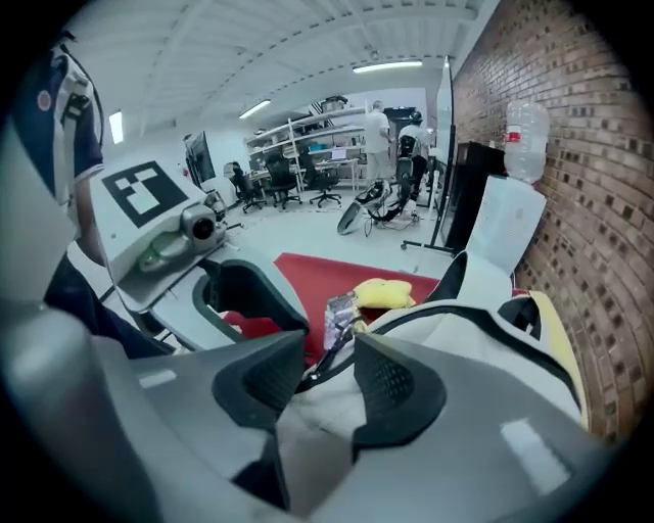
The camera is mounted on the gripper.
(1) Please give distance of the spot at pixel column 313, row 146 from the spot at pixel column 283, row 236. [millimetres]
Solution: 2629
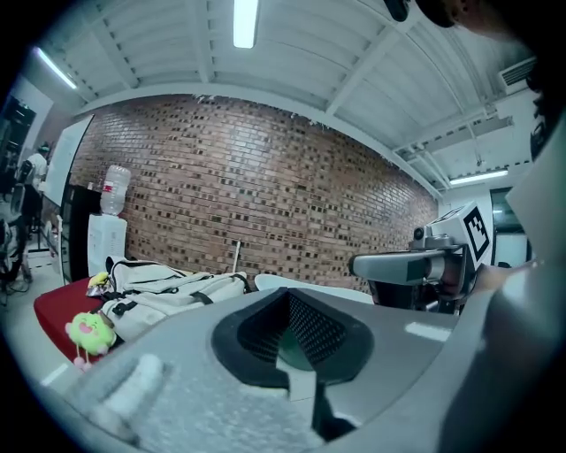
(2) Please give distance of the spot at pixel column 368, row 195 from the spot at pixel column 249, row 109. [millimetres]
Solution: 1782
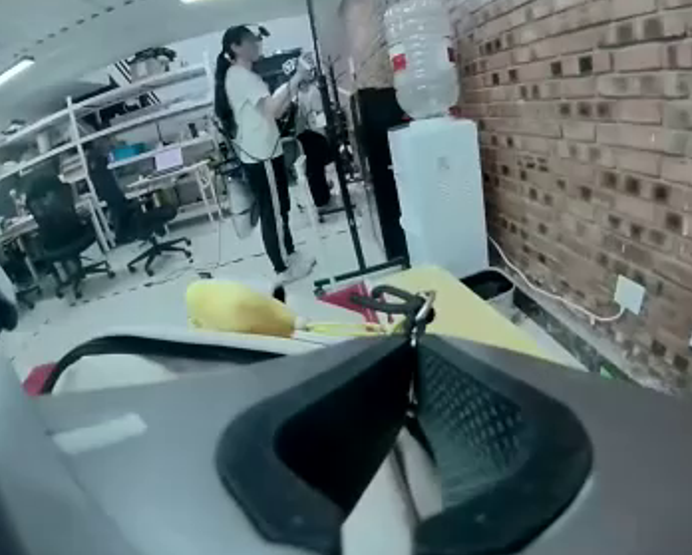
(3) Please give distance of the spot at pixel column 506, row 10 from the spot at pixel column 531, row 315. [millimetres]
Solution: 1156
